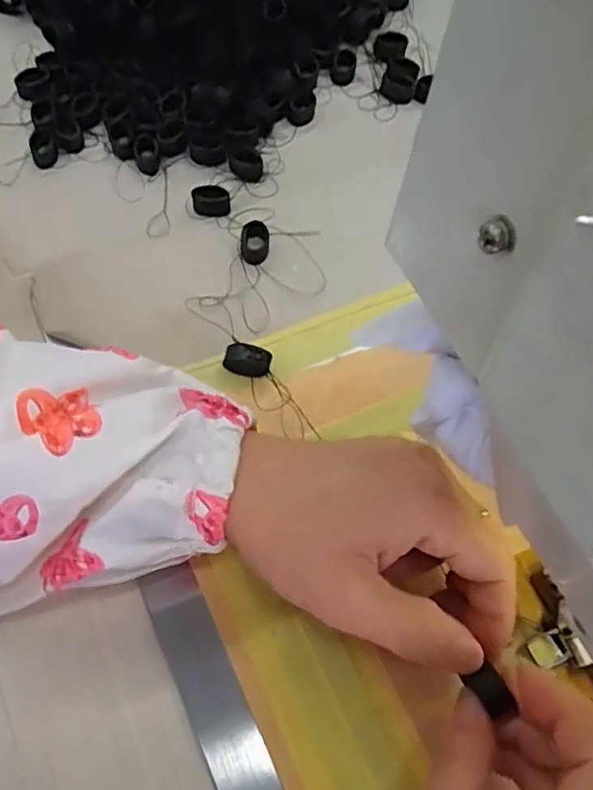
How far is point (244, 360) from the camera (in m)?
0.276
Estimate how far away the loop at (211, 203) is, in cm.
32.1
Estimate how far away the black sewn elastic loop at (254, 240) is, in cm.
31.2
